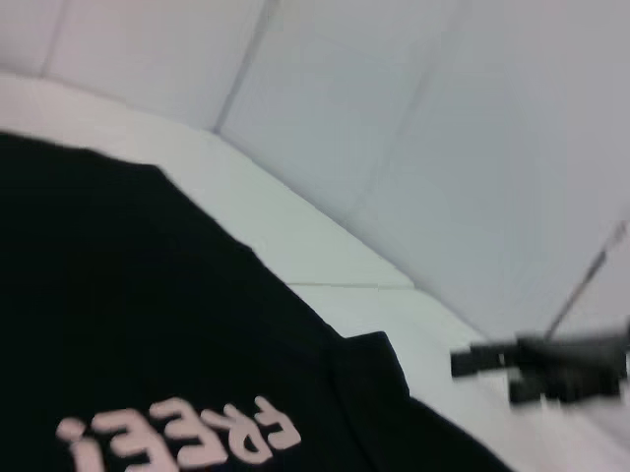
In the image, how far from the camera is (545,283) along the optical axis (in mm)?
863

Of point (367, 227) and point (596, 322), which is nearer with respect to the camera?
point (596, 322)

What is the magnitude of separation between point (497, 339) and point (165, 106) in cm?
70.8

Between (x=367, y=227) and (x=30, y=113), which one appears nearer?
(x=30, y=113)

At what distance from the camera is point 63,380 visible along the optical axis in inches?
13.75

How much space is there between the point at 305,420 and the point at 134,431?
0.142 meters

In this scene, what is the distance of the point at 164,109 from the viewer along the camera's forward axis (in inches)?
44.00

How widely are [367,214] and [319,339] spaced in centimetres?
48.5

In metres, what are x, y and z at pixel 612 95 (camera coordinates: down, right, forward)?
(-0.197, 0.416, 0.827)

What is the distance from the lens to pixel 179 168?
0.869 metres

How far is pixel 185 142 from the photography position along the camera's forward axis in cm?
104.4

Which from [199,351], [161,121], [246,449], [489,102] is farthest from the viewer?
[161,121]

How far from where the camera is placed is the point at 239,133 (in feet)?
3.926

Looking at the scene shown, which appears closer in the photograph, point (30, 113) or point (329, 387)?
point (329, 387)

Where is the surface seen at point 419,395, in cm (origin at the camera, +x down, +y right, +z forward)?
(15.4, 10.9, 59.1)

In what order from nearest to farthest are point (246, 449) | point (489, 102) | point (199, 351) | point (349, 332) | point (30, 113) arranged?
1. point (246, 449)
2. point (199, 351)
3. point (349, 332)
4. point (30, 113)
5. point (489, 102)

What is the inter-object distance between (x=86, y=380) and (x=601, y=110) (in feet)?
2.497

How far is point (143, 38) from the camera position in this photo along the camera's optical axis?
1.013m

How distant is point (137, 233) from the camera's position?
22.97 inches

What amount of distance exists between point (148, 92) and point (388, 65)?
1.397ft

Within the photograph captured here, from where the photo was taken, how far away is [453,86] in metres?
0.956

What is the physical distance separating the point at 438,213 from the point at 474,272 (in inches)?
4.35

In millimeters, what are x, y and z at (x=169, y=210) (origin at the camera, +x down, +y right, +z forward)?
(-33, -158, 687)
